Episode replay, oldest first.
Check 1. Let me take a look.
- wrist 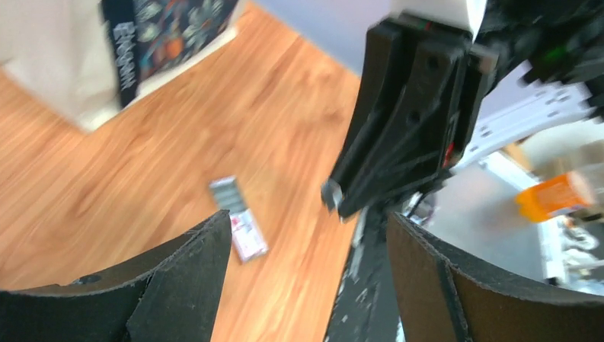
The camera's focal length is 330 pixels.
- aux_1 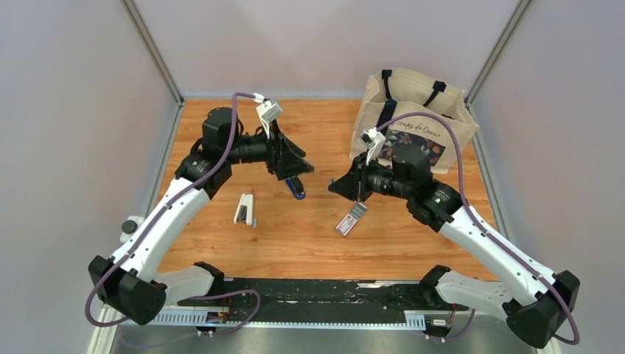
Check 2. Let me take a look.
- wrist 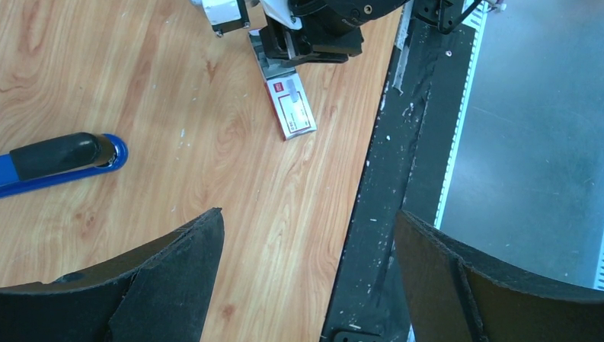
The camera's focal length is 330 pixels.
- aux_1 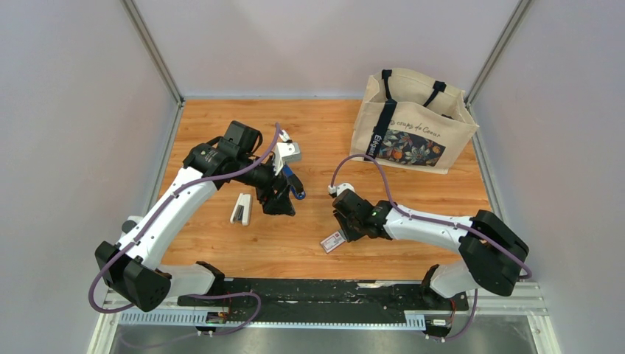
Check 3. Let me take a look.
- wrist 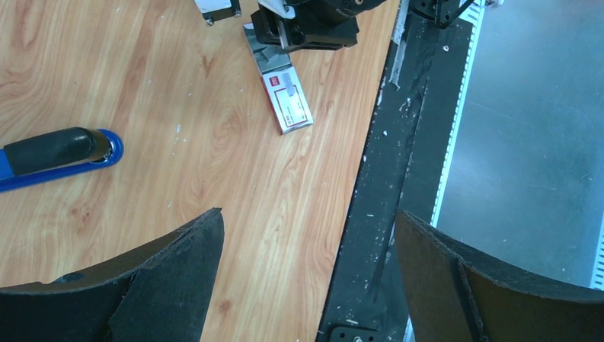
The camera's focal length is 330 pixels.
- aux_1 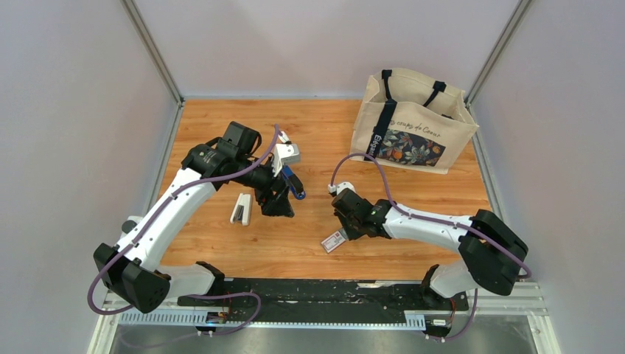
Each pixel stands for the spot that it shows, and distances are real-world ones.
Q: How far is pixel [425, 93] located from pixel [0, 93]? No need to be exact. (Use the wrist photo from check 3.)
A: 46 centimetres.
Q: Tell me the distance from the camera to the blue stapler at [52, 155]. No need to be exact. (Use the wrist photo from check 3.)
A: 26 centimetres.
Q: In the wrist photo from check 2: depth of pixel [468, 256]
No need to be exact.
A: 9 centimetres.
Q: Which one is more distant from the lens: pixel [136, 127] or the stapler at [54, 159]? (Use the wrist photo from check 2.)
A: Pixel [136, 127].
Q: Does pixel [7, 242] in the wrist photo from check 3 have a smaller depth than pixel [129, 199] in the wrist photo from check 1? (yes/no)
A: Yes.
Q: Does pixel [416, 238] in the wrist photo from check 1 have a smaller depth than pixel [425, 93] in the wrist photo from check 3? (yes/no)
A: Yes.
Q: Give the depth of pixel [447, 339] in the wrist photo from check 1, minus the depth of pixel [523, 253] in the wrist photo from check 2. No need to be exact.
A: -40 centimetres.
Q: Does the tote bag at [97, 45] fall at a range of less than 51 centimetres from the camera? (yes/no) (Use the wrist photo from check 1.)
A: Yes.
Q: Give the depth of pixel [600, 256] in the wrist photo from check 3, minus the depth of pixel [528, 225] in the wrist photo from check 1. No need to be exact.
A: -27 centimetres.
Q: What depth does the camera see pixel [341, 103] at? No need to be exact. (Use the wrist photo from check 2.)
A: 40 centimetres.
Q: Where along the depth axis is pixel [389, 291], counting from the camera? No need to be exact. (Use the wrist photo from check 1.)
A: 54 centimetres.
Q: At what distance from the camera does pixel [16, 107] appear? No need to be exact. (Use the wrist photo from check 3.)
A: 31 centimetres.
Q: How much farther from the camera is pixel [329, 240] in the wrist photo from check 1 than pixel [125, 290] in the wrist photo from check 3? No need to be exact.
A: 47 centimetres.
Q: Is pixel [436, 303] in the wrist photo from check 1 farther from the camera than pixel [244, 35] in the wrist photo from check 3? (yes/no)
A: No.
